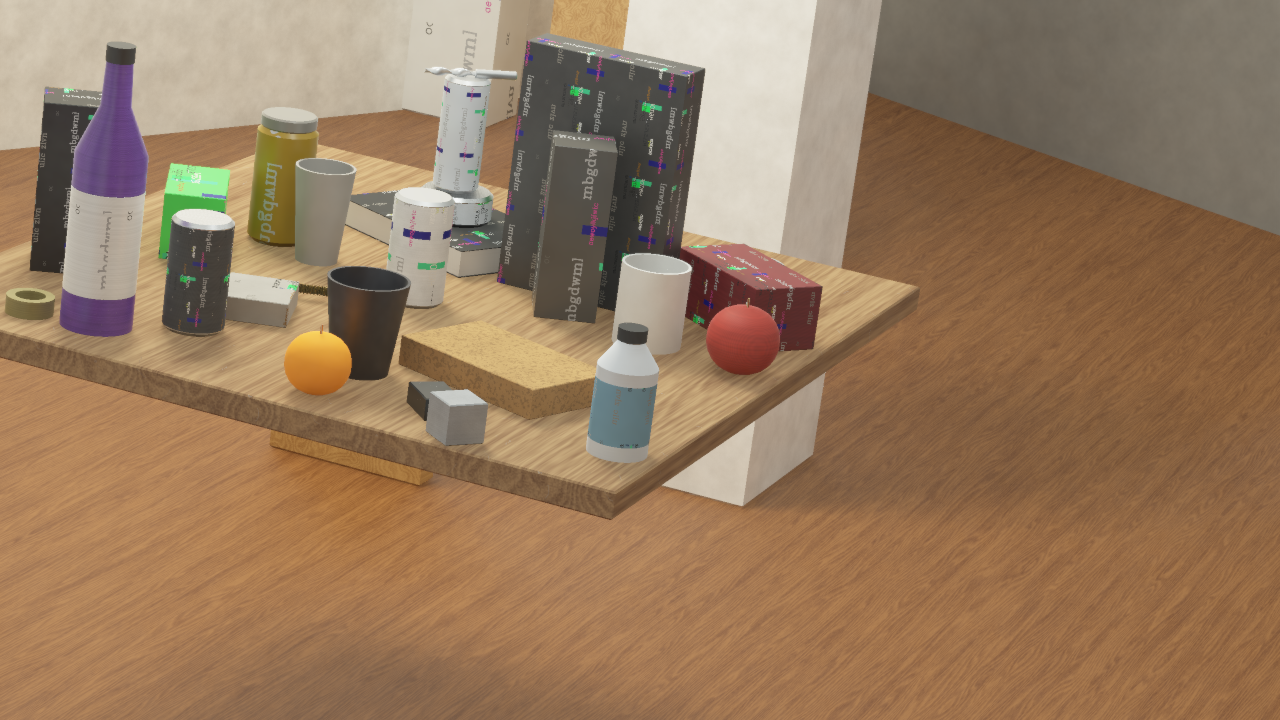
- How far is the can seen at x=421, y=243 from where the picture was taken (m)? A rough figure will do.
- around 4.2 m
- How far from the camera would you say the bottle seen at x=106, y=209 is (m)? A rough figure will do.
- around 3.9 m
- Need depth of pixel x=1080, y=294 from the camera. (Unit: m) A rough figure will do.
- around 6.9 m
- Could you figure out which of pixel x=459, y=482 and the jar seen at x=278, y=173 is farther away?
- pixel x=459, y=482
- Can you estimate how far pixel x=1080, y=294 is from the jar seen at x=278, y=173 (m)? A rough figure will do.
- around 2.8 m
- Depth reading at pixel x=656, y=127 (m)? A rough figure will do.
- around 4.2 m
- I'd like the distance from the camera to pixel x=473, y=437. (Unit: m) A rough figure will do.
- around 3.8 m
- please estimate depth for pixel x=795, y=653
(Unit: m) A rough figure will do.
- around 5.0 m
